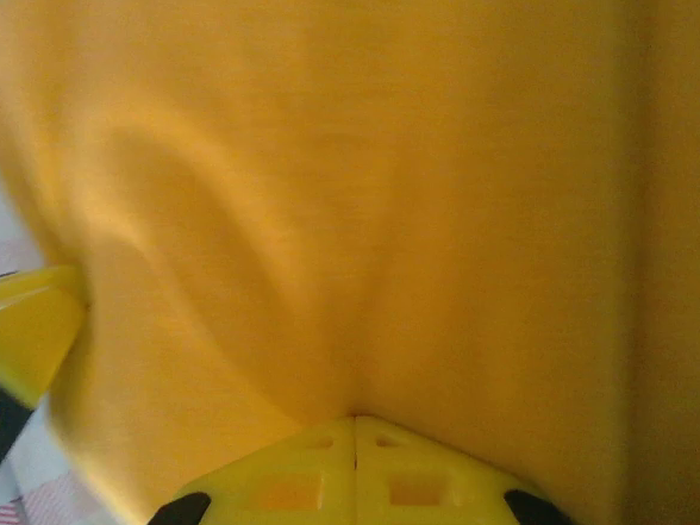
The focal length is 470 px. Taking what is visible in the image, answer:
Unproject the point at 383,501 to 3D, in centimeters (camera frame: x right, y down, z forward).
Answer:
(0.4, 3.1, 6.1)

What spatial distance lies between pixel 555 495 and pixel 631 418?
0.057ft

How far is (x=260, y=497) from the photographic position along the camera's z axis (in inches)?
2.70

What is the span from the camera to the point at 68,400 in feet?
0.608

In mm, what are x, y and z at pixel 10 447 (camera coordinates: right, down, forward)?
(-111, 60, 150)

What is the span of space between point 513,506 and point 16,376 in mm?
156

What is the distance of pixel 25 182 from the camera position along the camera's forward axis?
0.598 ft

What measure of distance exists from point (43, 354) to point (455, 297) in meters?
0.147

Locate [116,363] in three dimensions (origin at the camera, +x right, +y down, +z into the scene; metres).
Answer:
(-0.077, 0.033, 0.152)

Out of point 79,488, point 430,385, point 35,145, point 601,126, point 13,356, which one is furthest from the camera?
point 79,488

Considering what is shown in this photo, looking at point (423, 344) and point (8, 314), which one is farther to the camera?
point (8, 314)

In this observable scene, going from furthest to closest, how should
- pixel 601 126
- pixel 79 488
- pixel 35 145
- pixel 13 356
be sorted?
pixel 79 488 > pixel 35 145 > pixel 13 356 > pixel 601 126

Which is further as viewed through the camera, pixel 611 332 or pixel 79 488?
pixel 79 488

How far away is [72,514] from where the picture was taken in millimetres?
411

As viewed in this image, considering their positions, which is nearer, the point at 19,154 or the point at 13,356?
the point at 13,356

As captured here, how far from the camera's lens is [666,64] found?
57mm

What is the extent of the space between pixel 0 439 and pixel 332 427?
5.12 inches

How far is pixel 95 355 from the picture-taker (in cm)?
16.3

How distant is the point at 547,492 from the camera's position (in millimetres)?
73

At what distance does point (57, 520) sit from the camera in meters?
0.461

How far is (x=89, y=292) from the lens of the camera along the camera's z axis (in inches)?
6.26

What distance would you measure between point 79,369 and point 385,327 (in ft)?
0.473
